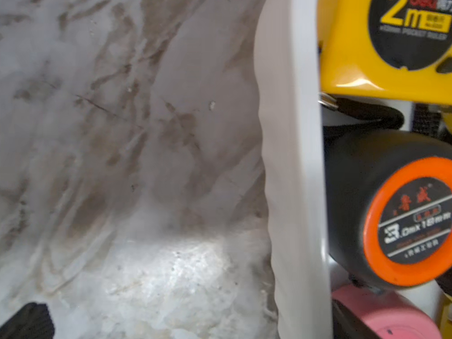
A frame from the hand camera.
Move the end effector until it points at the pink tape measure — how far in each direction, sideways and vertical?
94 mm to the right and 33 mm down, then it's aligned.
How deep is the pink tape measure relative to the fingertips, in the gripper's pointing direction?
Roughly 17 mm.
